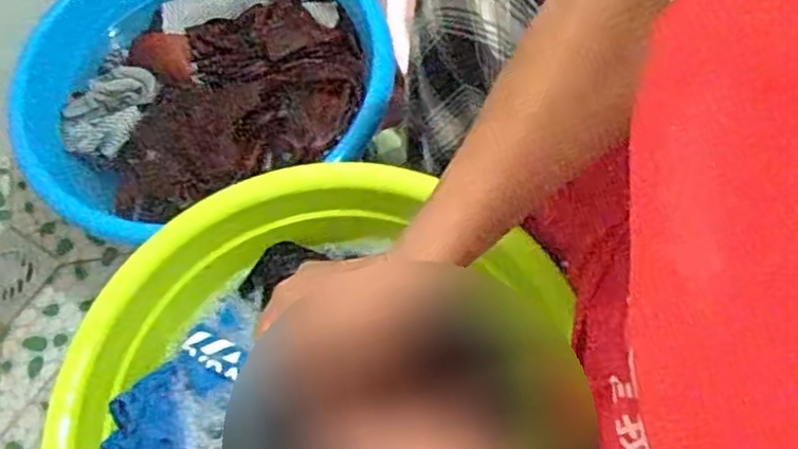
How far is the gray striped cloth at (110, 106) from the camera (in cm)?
82.7
